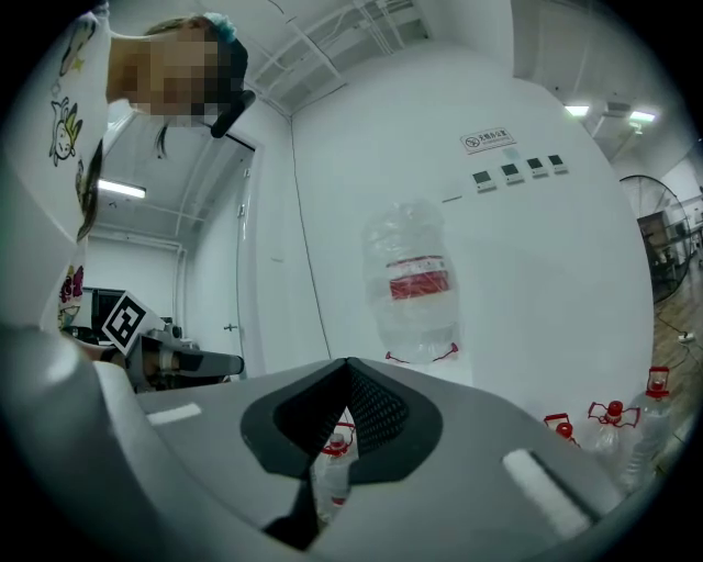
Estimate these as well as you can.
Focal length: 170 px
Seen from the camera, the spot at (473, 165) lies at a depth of 53.6 cm.
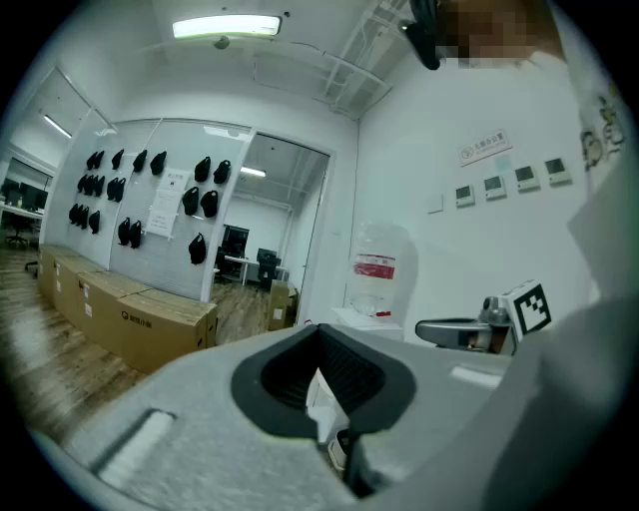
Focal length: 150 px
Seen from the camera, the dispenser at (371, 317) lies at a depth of 66.5 cm.
